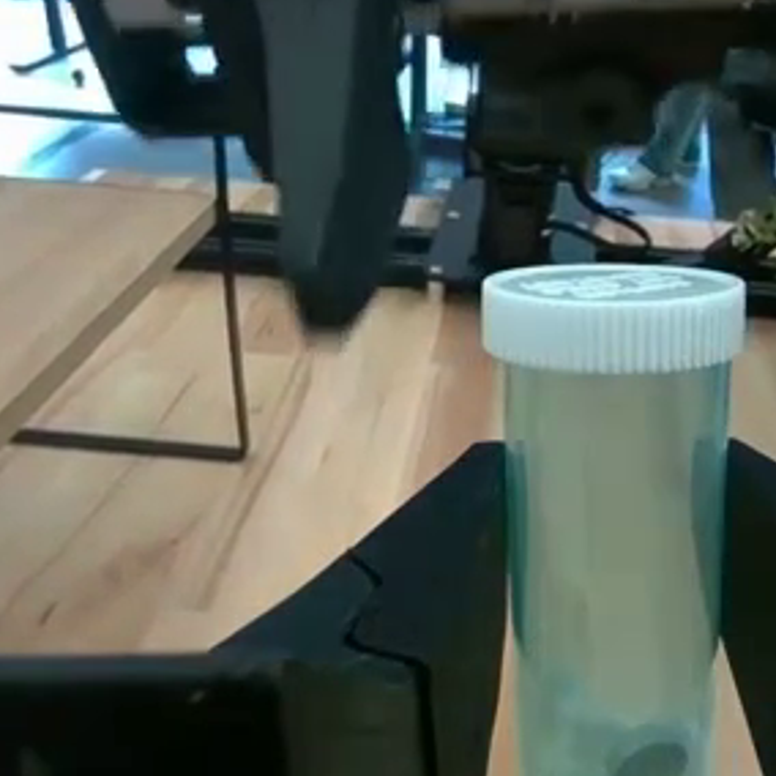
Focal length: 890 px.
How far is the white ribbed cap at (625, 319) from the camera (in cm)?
8.9
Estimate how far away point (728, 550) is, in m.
0.09
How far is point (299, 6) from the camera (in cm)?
11.3
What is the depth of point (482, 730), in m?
0.08
